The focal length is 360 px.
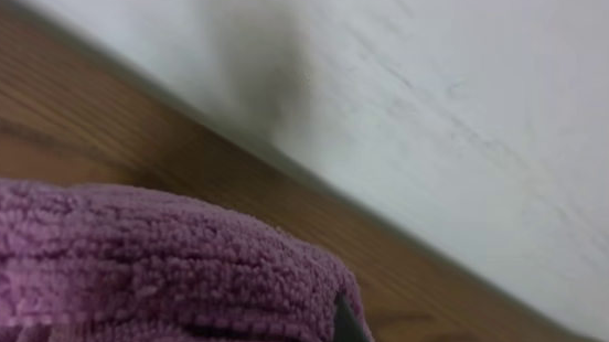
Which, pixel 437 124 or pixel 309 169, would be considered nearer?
pixel 437 124

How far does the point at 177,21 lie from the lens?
27.7 cm

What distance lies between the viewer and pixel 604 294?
44.9 cm

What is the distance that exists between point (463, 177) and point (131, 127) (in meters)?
0.300

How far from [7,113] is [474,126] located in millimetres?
350

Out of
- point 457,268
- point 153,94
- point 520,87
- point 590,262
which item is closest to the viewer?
point 520,87

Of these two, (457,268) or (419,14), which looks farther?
(457,268)

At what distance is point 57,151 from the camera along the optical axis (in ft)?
0.885

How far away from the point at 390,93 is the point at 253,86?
0.380 ft

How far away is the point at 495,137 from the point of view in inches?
11.26

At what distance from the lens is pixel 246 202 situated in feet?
1.108

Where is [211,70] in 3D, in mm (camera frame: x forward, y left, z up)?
(309, 79, 86)

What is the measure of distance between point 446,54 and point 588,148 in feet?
0.460

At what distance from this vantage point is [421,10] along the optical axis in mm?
219

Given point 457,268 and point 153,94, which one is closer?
point 153,94

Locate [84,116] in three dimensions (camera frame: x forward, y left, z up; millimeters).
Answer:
(287, 174, 43)

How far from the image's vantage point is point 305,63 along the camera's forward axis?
277mm

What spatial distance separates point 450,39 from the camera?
0.230 meters

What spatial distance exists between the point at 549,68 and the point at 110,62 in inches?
13.14

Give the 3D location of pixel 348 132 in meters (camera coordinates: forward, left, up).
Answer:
(0.329, -0.040, 0.035)

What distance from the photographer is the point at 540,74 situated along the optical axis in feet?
0.759

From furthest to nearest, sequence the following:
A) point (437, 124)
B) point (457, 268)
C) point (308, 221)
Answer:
point (457, 268)
point (308, 221)
point (437, 124)

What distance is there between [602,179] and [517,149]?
77mm
